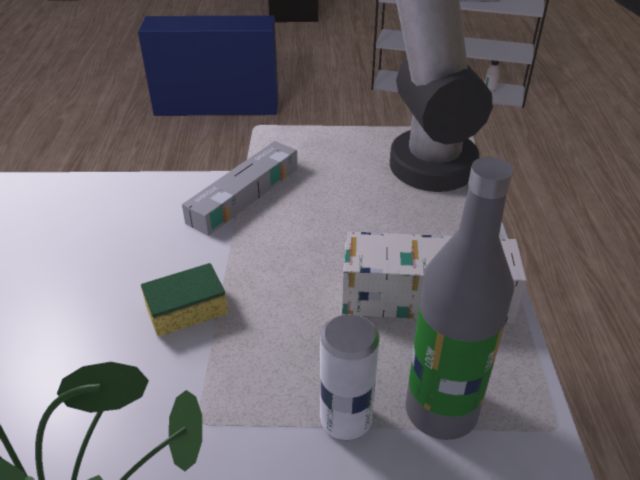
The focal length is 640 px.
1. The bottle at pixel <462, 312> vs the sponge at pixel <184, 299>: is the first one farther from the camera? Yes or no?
No.
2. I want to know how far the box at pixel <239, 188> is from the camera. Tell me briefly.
The camera is 90.3 centimetres from the box at pixel <239, 188>.
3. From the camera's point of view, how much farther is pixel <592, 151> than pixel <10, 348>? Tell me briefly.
Roughly 163.0 centimetres.
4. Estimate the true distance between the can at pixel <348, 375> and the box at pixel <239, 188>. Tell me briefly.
Approximately 40.8 centimetres.
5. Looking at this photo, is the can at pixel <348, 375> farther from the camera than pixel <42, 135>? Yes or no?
No.
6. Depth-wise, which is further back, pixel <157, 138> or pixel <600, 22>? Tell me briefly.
pixel <600, 22>
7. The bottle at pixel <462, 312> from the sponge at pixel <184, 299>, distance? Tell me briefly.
About 34.4 centimetres.
